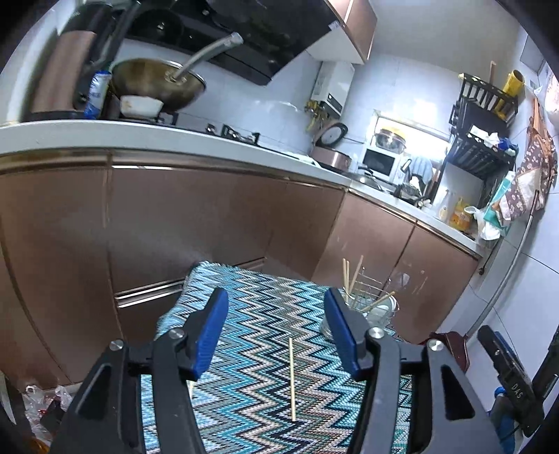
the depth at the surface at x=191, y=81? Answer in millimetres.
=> 443 mm.
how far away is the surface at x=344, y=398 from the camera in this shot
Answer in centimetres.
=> 29.7 cm.
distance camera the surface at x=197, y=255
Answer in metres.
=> 0.563 m.
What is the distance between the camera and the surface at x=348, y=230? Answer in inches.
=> 48.0 in.
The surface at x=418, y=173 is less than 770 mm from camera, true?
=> Nope.
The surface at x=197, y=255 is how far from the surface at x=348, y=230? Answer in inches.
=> 36.3 in.
